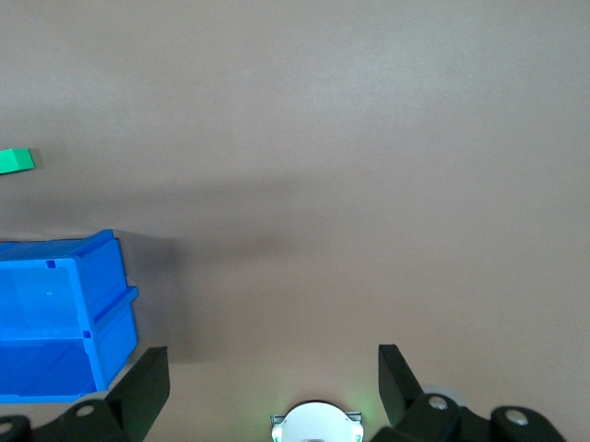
A string stretched from point column 254, row 107 to point column 529, row 77 would measure 424 millimetres.
The camera's distance to point column 529, row 77 comes out to 537 millimetres.
Going straight from point column 2, row 247 to point column 252, row 324 covers 469 millimetres.
Along the camera's viewing axis, point column 254, row 107 is 574 millimetres out.
Looking through the camera, point column 252, row 324 is about 689 millimetres away.
From where the picture was taken, point column 39, row 160 is about 621 millimetres away.
The image puts point column 2, row 247 at a depth of 632 millimetres.
